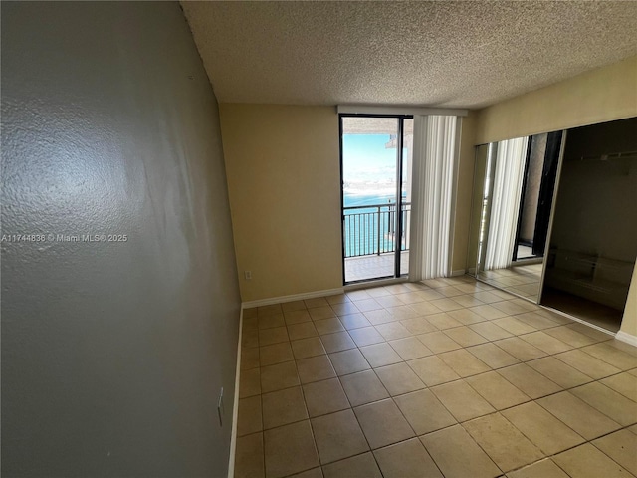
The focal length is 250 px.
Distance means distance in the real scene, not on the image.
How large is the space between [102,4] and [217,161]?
175 centimetres

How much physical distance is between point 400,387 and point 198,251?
168cm

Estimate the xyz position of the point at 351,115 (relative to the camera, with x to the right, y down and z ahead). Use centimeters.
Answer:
(40, -147, 301)

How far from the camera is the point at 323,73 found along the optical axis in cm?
207

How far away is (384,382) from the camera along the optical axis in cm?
190

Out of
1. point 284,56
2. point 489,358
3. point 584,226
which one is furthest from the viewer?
point 584,226

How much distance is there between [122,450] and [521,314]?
11.3ft

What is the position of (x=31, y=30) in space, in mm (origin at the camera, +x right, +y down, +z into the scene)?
(-400, -290, 354)

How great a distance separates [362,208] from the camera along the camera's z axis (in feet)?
14.6

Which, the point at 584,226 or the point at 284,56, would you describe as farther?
the point at 584,226

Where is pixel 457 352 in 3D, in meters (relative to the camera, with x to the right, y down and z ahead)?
(1.20, 0.98, 2.19)

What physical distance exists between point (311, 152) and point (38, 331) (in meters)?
2.88

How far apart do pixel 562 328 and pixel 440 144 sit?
2421 mm

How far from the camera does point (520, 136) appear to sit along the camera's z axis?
295cm

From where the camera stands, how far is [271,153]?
9.36 feet

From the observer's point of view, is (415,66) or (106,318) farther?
(415,66)

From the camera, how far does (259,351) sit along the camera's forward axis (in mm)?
2312

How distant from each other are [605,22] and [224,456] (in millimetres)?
3288

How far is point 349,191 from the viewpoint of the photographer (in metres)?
3.61

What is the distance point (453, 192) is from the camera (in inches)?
140

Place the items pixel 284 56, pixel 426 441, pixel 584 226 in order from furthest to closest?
pixel 584 226 > pixel 284 56 > pixel 426 441

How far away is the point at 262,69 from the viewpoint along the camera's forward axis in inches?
77.3

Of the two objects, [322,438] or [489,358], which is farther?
[489,358]
